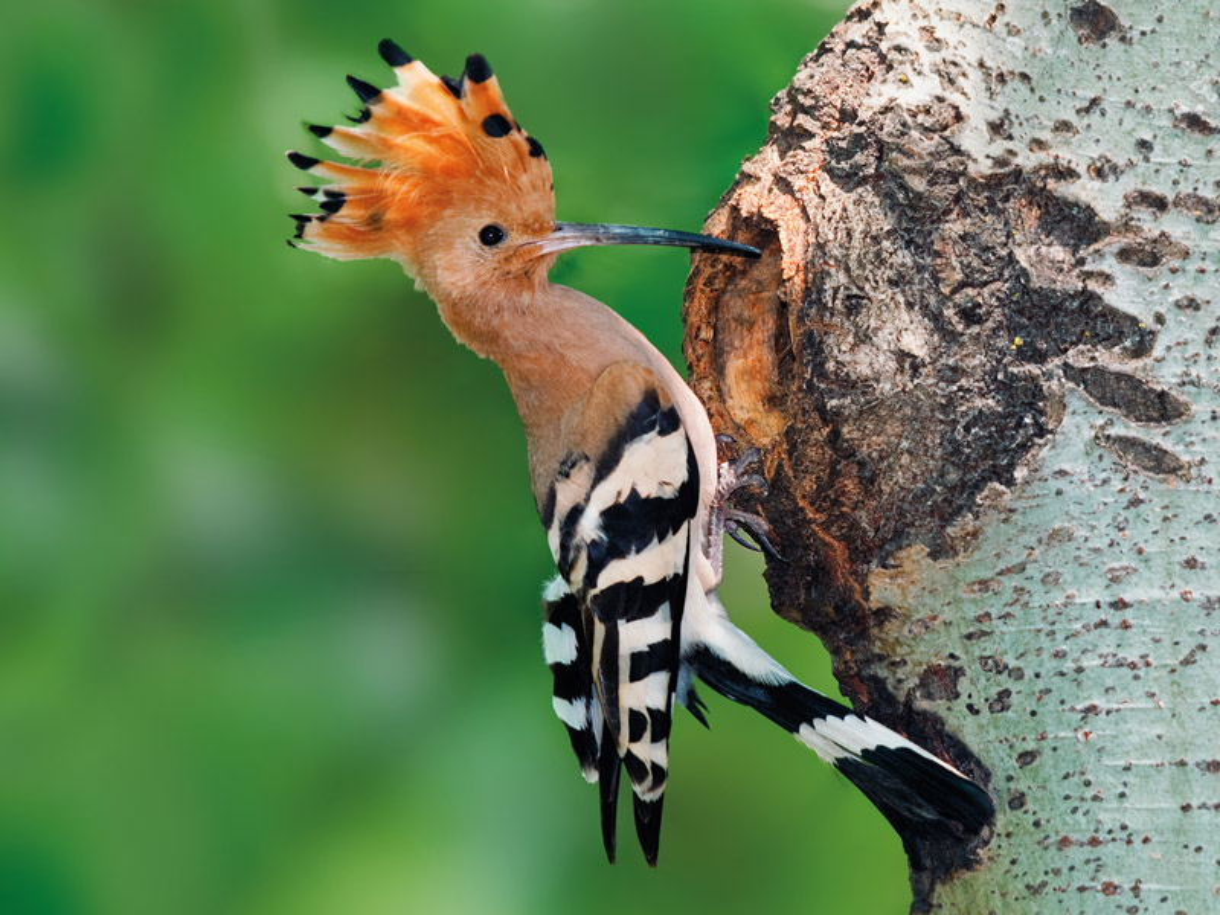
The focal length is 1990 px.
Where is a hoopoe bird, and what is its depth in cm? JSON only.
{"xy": [593, 449], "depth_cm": 48.0}
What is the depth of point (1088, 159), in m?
0.414
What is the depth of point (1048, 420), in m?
0.410
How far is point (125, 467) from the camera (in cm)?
55.7
